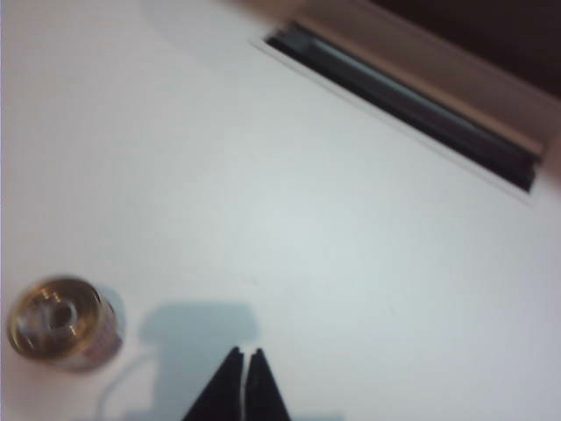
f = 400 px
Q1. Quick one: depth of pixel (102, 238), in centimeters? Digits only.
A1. 34.9

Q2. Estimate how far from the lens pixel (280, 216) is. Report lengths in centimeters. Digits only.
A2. 38.4

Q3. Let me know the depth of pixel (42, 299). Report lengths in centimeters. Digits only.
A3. 24.9

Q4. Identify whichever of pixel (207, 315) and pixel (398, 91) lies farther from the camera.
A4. pixel (398, 91)

